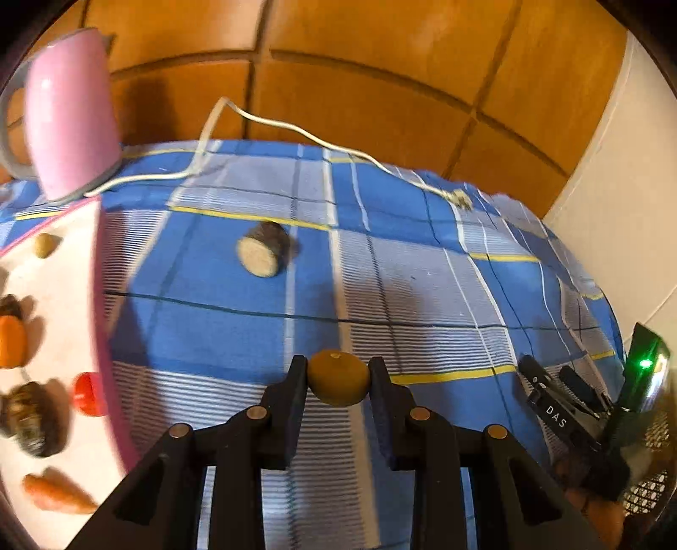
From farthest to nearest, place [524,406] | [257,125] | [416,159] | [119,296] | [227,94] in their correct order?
[416,159]
[257,125]
[227,94]
[524,406]
[119,296]

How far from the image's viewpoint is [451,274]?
0.256 metres

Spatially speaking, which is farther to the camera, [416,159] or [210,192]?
[416,159]

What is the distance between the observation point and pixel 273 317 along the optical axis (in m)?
0.174

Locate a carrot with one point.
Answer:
(55, 495)

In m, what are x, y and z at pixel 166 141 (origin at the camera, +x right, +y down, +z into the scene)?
(-0.299, -0.267, 0.324)

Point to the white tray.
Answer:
(91, 270)

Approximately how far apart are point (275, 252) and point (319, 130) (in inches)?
12.17

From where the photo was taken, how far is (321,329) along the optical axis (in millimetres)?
178

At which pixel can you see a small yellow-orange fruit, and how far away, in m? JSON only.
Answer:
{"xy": [337, 377], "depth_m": 0.099}

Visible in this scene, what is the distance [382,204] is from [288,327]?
0.208 m

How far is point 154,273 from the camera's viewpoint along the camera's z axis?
0.542ft

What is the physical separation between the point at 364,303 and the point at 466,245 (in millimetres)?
188

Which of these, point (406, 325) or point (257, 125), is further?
point (257, 125)

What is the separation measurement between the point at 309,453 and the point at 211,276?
140 mm

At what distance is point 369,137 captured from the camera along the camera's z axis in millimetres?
385

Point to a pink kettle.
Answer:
[70,123]

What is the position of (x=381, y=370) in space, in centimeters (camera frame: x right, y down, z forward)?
(1.8, 3.1, 10.0)

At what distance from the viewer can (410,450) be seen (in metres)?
0.061

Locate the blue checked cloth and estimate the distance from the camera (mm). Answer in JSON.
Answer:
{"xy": [237, 325], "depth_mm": 162}

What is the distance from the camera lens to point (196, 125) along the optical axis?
1.049ft

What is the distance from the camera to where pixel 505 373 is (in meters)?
0.189
